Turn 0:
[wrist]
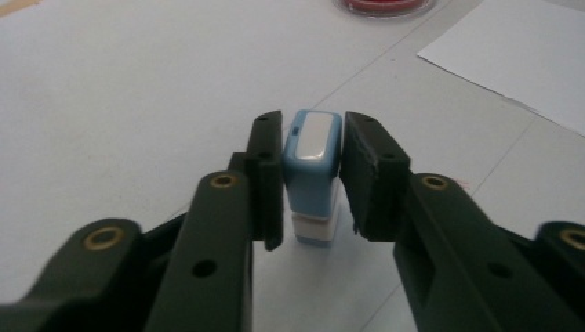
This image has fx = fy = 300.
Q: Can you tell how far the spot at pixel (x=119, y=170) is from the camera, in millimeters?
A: 158
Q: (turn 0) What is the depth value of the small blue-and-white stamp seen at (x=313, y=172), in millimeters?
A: 90
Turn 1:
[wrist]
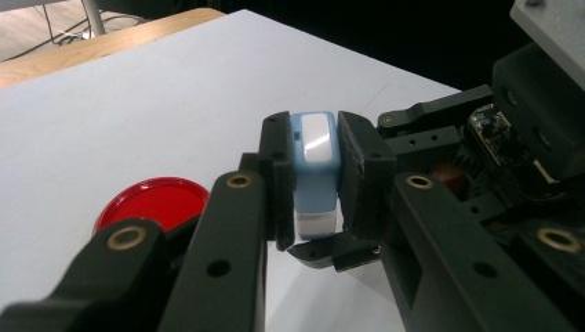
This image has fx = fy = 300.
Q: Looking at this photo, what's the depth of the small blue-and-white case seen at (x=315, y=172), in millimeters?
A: 97
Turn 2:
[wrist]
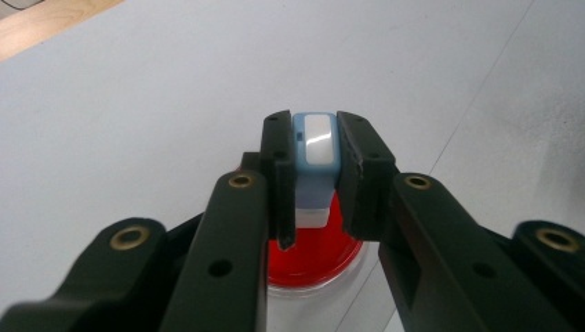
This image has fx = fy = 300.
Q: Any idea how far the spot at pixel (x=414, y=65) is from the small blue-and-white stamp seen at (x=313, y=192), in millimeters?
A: 178
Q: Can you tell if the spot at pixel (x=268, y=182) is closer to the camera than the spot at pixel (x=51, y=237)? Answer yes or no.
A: yes
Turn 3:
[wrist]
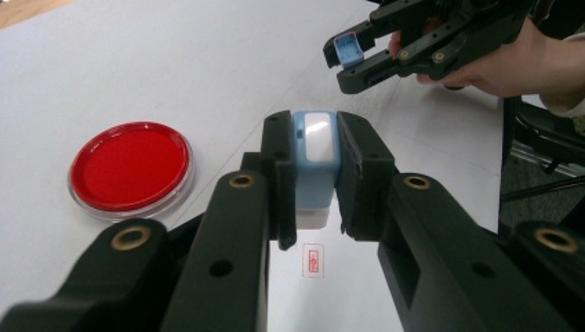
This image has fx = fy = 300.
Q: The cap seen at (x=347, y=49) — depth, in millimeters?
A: 218
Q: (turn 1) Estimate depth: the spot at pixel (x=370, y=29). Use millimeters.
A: 673
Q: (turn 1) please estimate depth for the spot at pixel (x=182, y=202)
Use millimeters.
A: 213
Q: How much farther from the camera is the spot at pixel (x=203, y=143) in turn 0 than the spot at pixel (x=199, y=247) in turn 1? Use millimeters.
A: 107
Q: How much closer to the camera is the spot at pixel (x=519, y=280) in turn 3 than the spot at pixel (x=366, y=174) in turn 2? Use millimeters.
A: 30
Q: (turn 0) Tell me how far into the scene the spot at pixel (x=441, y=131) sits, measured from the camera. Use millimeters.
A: 155
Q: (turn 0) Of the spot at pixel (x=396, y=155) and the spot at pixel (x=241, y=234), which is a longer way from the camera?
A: spot at pixel (x=396, y=155)
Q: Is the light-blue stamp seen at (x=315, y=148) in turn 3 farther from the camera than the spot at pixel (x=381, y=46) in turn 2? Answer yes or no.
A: no
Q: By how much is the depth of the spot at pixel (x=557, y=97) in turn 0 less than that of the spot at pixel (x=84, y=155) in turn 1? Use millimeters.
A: 88
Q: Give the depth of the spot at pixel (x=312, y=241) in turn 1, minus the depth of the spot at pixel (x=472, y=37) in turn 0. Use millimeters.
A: -62
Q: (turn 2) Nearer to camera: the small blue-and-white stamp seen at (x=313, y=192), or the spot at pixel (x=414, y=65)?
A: small blue-and-white stamp seen at (x=313, y=192)
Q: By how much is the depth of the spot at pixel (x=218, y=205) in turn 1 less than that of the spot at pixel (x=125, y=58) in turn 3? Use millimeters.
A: 229
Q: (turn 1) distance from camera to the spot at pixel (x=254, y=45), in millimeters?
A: 435
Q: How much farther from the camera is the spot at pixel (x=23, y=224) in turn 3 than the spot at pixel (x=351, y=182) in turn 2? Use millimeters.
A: 100
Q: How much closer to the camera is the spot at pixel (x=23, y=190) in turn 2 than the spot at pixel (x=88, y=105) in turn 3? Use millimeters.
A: 86
